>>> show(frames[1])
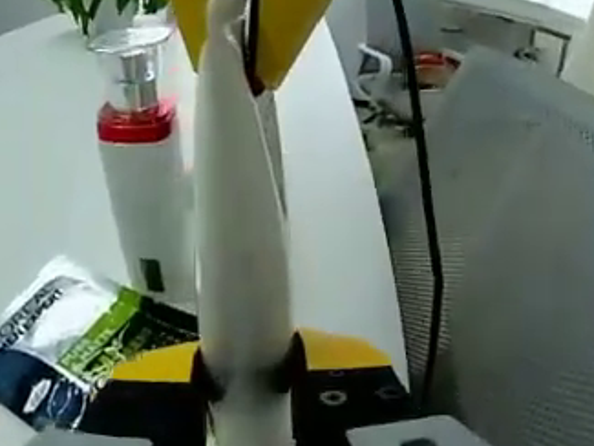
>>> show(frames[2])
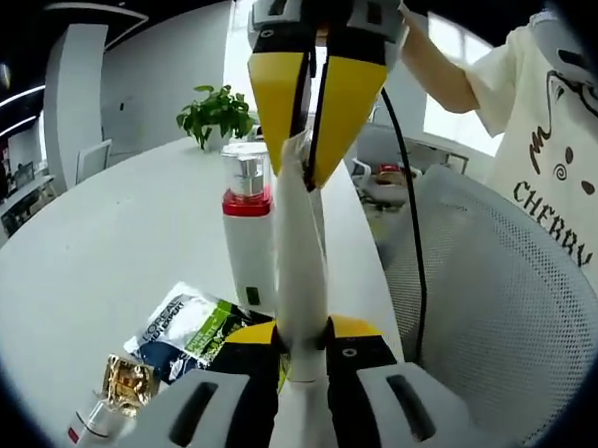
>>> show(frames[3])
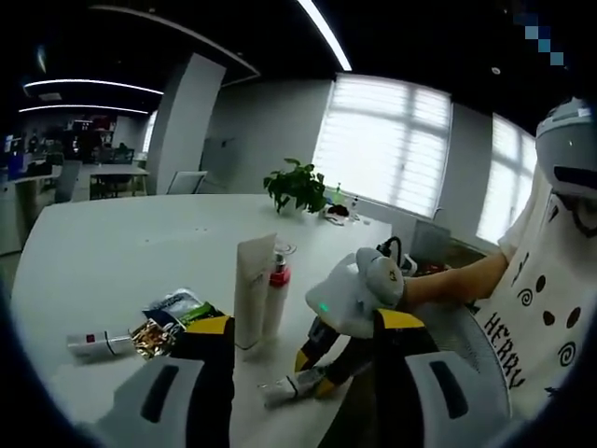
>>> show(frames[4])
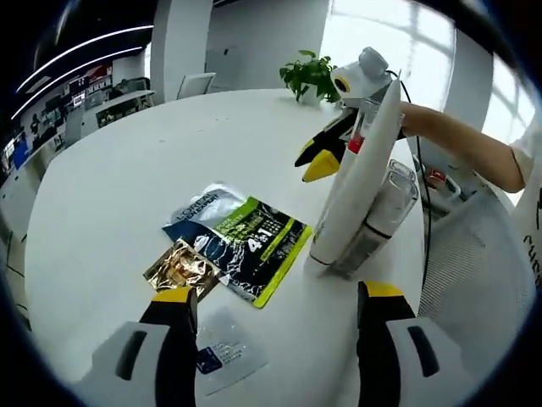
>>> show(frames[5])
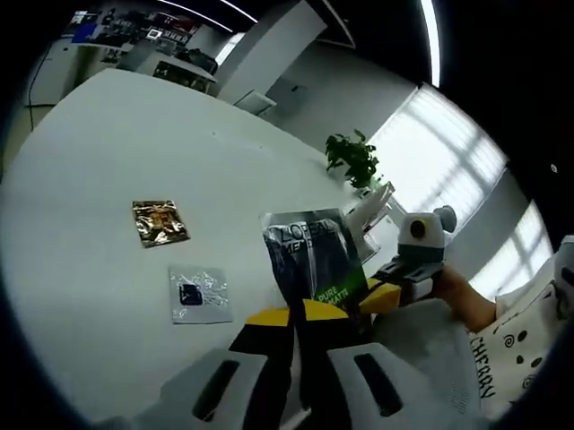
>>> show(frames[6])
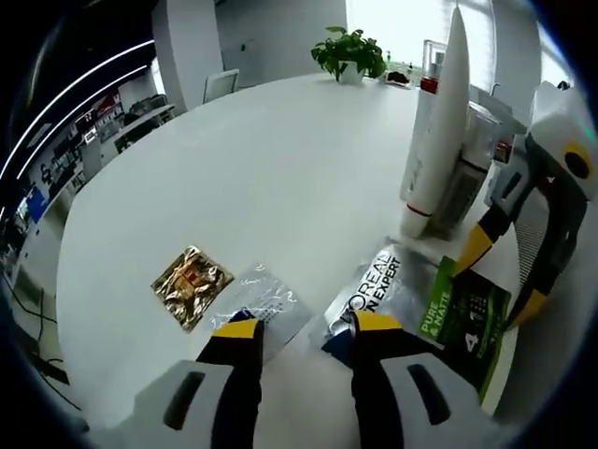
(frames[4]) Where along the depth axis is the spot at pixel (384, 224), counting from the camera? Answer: 117 mm
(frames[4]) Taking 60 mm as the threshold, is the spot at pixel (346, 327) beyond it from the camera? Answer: yep
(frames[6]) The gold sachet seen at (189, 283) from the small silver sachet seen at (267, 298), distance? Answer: 72 mm
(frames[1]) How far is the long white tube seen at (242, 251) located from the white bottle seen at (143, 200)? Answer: 132 mm
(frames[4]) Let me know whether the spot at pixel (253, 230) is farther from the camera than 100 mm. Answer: yep
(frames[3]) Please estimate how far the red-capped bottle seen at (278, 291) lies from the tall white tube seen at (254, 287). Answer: 53 mm
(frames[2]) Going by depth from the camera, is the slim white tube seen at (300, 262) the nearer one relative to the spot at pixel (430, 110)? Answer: yep
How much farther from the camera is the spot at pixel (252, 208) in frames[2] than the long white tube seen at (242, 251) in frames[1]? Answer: 77 mm
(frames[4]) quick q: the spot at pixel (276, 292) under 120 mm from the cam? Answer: nope
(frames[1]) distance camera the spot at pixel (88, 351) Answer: 195 mm
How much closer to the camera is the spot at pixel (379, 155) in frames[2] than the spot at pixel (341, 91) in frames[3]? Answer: 621 mm
